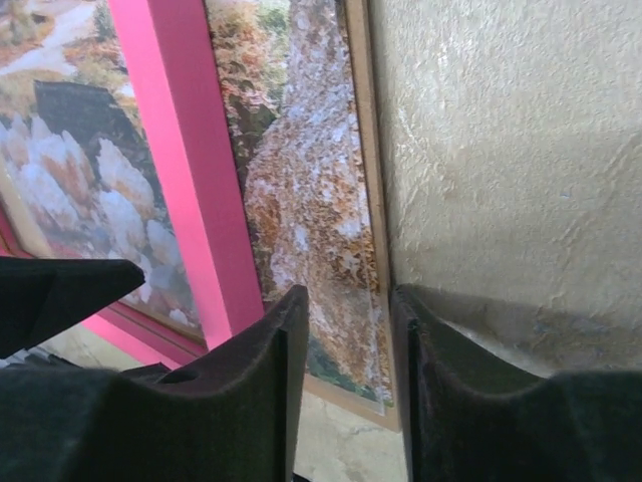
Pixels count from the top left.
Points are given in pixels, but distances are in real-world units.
The segment joining the point at <583, 322> and the point at <271, 169> has a length of 0.11 meters.
From the viewpoint of this photo, the point at <127, 216> is 0.24 meters away.
The point at <170, 384> appears at a camera distance of 0.07 meters.
From the lens, the point at <38, 215> is about 0.33 meters away.
The image puts the point at <271, 169> at a depth of 0.16 meters.
Of the point at <441, 436> and the point at <583, 322>, the shallower in depth is the point at <441, 436>.
Seen from the camera, the point at <366, 119> lies at a depth of 0.13 meters.
Between the point at <170, 384> and the point at <38, 215>, the distance is 0.32 meters.
